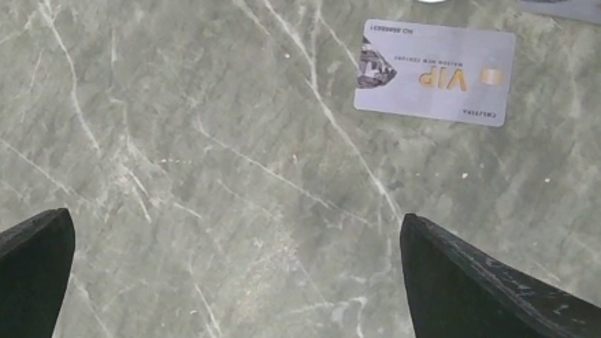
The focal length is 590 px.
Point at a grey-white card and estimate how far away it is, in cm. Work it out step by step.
Position in the image: (436, 73)
Opposite edges: (361, 62), (509, 80)
Span in the image = √((509 - 361)² + (80 - 62)²) = 149 px
Actual span ≈ 8.4 cm
Depth = focal length · actual span / span in the image = 590 · 8.4 / 149 = 33.3 cm
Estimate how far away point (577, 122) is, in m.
0.33
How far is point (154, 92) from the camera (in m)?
0.38
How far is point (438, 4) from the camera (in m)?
0.34
